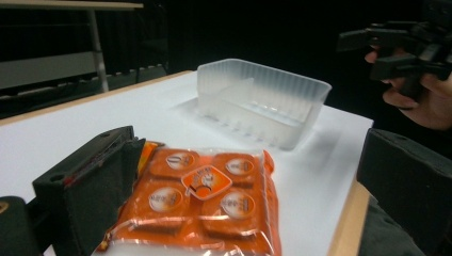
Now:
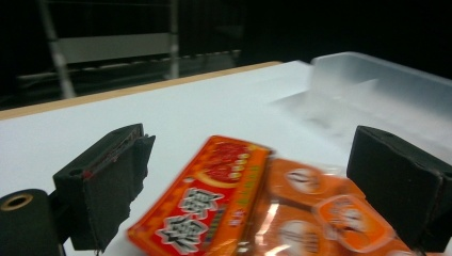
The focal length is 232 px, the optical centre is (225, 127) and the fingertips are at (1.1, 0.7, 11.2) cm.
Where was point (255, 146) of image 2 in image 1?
[148, 143]
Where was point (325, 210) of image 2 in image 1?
[189, 178]
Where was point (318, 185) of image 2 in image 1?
[188, 162]
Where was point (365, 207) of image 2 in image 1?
[221, 170]
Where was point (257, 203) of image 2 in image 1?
[140, 182]
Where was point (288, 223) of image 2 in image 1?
[158, 190]
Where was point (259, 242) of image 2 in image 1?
[133, 206]
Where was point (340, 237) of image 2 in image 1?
[193, 192]
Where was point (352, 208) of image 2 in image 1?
[209, 173]
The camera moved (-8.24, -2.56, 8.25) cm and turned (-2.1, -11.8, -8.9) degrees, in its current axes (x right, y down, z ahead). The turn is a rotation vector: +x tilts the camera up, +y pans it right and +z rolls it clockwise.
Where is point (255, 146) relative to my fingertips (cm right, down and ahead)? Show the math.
In image 1: (148, 143)
Lens distortion: small
With the camera's turn undone = (148, 143) rotated by (2.1, 11.8, 8.9) degrees = (197, 126)
Disparity in x = 197 - 255 = -58 px
Pixels from centre = 197 - 225 = -28 px
Depth = (focal length * move right - pixels from centre * move ahead) / disparity = (232 * (-8.24) - (-28) * 8.25) / (-58) = (-1911.68 - (-231)) / (-58) = -1680.68 / (-58) = 29.0 cm
Right of the camera = (x - centre x) * depth / focal length = (255 - 225) * 29.0 / 232 = 3.8 cm
Down from the camera = (y - centre y) * depth / focal length = (146 - 127) * 29.0 / 232 = 2.4 cm
Offset = (right, down, depth) - fingertips = (3.8, 2.4, 29.0) - (1.1, 0.7, 11.2) = (2.7, 1.7, 17.8) cm
Between the fingers? no
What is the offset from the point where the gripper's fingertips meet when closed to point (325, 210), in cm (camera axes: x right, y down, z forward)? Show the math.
In image 1: (189, 178)
Lens distortion: small
With the camera's turn undone = (189, 178) rotated by (2.1, 11.8, 8.9) degrees = (230, 166)
Disparity in x = 230 - 325 = -95 px
Pixels from centre = 230 - 225 = 5 px
Depth = (focal length * move right - pixels from centre * move ahead) / disparity = (232 * (-8.24) - 5 * 8.25) / (-95) = (-1911.68 - 41.25) / (-95) = -1952.93 / (-95) = 20.6 cm
Right of the camera ~ 9.0 cm
Down from the camera ~ 7.4 cm
Offset = (right, down, depth) - fingertips = (9.0, 7.4, 20.6) - (1.1, 0.7, 11.2) = (7.9, 6.7, 9.4) cm
Between the fingers? no
